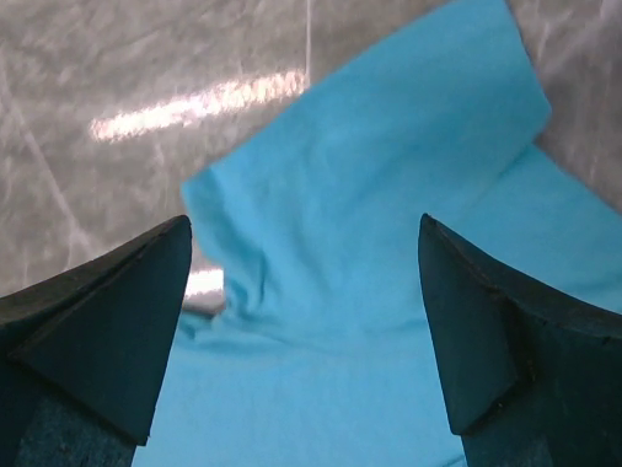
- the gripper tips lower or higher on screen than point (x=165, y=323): Higher.
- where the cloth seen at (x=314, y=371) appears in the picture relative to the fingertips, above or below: Below.
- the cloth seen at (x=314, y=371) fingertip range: 0.13 m.
